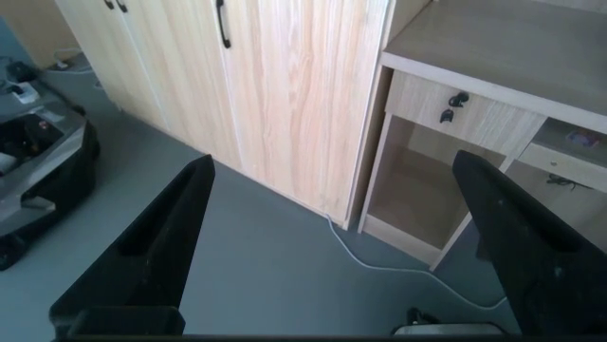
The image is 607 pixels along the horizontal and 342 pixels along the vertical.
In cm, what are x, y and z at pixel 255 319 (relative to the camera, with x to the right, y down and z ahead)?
(-14.0, 42.0, 93.5)

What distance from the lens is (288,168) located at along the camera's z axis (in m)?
1.04

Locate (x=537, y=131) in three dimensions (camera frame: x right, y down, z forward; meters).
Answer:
(0.468, -0.094, 0.622)

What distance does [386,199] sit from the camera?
1.08 metres

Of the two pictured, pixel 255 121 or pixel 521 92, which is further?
pixel 255 121

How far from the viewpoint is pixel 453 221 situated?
3.353 feet

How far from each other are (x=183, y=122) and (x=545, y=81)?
43.07 inches

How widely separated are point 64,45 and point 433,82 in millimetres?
1905

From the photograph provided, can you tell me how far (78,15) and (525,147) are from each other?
141.3 cm

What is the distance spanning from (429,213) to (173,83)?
0.97 metres

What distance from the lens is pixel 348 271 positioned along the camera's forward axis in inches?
40.93

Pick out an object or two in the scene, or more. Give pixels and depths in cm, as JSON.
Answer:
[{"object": "cabinet", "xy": [285, 85], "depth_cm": 81.2}]

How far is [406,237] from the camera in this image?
3.341 feet

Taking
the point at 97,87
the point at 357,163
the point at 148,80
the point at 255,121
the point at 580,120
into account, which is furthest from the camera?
the point at 97,87

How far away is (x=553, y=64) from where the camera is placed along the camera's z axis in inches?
23.98

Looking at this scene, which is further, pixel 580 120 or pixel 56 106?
pixel 56 106

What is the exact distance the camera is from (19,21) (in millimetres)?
1460

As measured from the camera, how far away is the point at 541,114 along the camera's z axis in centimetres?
56.2
